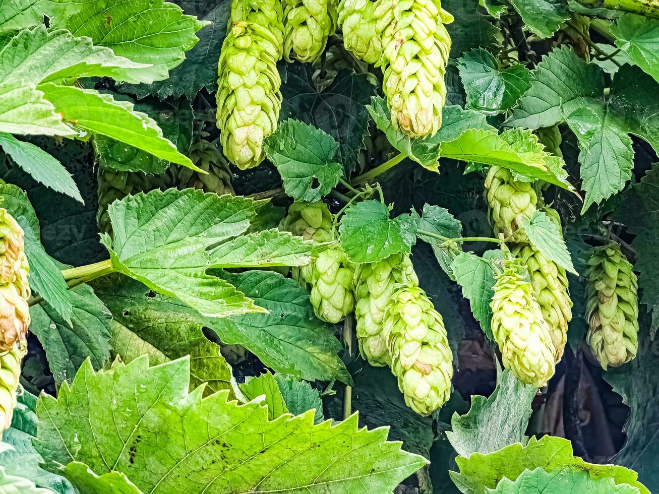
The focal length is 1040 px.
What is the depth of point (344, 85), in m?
0.525
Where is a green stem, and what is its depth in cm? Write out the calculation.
Position in the image: (459, 238)
Endpoints: (416, 232), (503, 241)
Span in the image = √((503 - 416)² + (241 - 232)²) = 87 px
True span ≈ 4.1 cm
Depth = focal length × true span / span in the image = 1040 × 4.1 / 87 = 49.0 cm
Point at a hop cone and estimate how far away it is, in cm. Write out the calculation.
Position in the image: (521, 328)
Endpoints: (505, 261), (537, 386)
Span in the image = √((537 - 505)² + (386 - 261)²) = 129 px
True span ≈ 5.6 cm
Depth = focal length × true span / span in the image = 1040 × 5.6 / 129 = 45.1 cm
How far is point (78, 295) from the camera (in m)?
0.445
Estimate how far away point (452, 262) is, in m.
0.475
